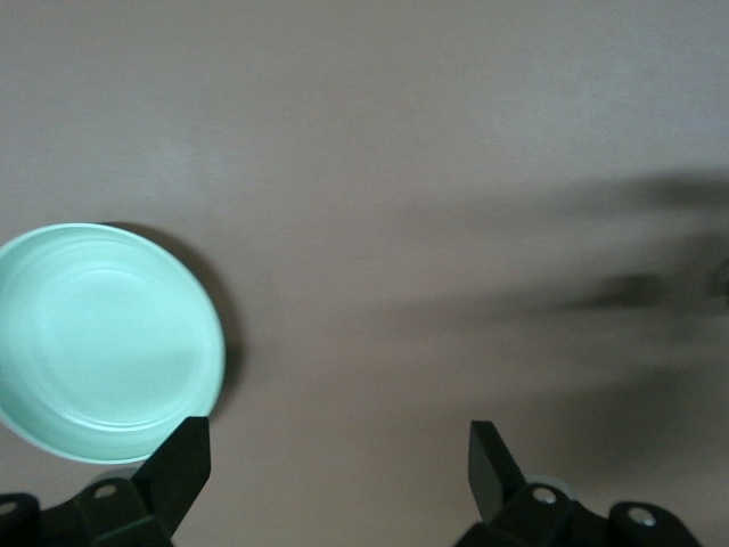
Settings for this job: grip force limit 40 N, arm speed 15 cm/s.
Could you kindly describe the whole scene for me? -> A round, pale mint-green plate or shallow dish sits at the left on a plain greyish-beige surface. Two black gripper fingers reach in from the bottom edge, and soft, blurry shadows fall across the right side. A small dark object is just visible at the right edge.
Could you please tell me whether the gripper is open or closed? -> The gripper is open, with its two jaws well apart.
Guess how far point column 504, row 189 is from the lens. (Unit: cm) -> 35
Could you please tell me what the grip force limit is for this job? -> 40 N
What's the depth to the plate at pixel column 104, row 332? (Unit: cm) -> 36
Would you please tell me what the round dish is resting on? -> The round dish is resting on a plain greyish-beige surface.
